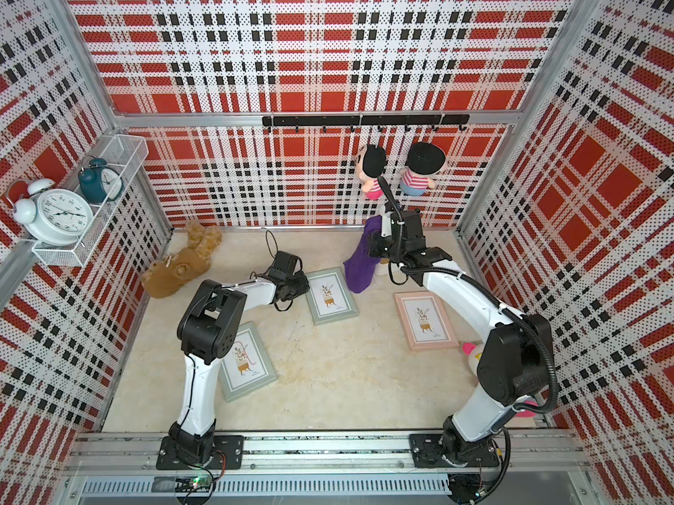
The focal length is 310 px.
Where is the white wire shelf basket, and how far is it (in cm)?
(126, 154), 92.1 cm
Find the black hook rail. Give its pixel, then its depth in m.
(433, 120), 0.901 m
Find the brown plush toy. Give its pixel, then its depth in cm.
(163, 276), 98.8 cm
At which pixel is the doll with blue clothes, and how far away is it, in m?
(423, 159), 0.939 m
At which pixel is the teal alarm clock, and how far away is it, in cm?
(100, 183), 72.1 cm
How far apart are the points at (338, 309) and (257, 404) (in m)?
0.366
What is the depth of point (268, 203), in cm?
121.3
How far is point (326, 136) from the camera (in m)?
0.982
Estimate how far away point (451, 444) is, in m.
0.657
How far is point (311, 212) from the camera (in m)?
1.258
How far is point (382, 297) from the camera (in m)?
1.031
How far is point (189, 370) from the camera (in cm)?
59.4
